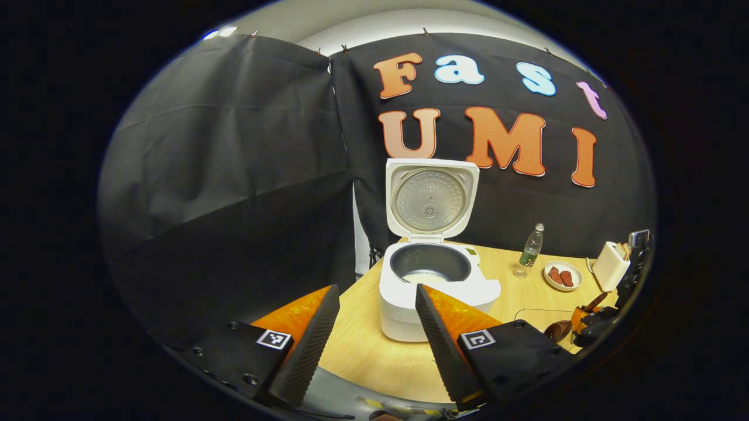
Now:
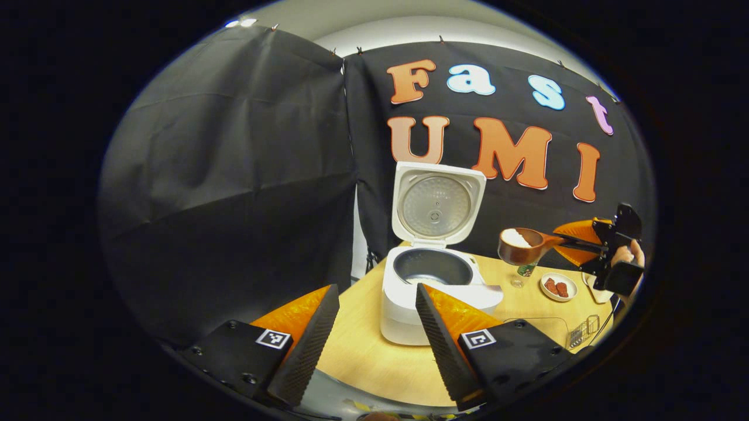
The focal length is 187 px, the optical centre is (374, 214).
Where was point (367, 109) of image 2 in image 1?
[358, 106]
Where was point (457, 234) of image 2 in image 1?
[454, 227]
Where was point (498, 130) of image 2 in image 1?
[491, 119]
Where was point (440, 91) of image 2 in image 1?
[428, 83]
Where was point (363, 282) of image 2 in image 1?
[364, 280]
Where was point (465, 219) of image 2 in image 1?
[461, 211]
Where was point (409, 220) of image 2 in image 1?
[404, 216]
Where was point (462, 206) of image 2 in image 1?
[457, 199]
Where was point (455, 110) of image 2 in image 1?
[445, 101]
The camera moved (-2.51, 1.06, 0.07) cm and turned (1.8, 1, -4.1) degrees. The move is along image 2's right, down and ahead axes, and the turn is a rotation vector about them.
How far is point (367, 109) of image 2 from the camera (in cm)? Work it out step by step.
In image 1: (358, 106)
Lens distortion: too large to triangulate
Depth ≈ 96.5 cm
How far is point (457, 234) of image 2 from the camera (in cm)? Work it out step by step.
In image 1: (454, 227)
Lens distortion: small
Without the rotation = (454, 227) rotated by (-1.8, -1, 4.1) degrees = (449, 238)
Parallax in x = 449 - 457 = -8 px, too small to triangulate
Depth ≈ 52.3 cm
